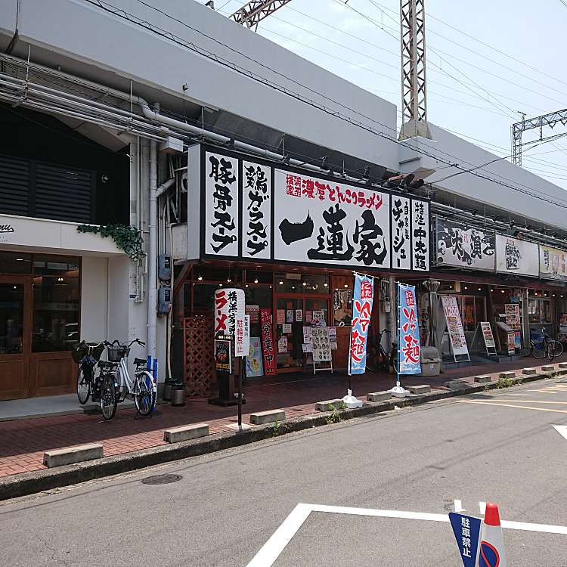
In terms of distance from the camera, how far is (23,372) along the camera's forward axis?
10.8 m

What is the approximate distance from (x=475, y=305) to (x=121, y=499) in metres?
18.9

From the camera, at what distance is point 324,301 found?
16734mm

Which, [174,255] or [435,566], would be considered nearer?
[435,566]

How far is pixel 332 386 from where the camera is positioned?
14.2 m

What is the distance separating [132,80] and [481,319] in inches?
681

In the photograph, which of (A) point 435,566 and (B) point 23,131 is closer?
(A) point 435,566

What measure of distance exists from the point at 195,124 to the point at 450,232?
31.6ft

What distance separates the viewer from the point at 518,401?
12609 millimetres

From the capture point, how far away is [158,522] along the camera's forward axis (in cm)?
518

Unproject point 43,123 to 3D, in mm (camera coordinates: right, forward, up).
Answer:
(-4901, 10852, 3265)

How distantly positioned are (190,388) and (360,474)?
6.23m

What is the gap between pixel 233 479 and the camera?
6688 mm

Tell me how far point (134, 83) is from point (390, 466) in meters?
8.79

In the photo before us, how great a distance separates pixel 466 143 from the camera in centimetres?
2056

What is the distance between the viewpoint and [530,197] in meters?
24.8

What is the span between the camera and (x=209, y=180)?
10750mm

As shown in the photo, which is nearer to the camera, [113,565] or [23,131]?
[113,565]

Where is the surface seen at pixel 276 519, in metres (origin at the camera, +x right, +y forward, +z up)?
(-0.07, 5.18, -2.30)

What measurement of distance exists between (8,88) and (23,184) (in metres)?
1.89

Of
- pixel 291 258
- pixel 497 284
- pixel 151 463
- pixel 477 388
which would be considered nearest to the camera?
pixel 151 463

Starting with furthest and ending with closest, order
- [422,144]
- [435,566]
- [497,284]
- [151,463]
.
[497,284], [422,144], [151,463], [435,566]

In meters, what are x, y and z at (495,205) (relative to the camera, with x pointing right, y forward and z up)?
(8.79, 22.02, 3.24)
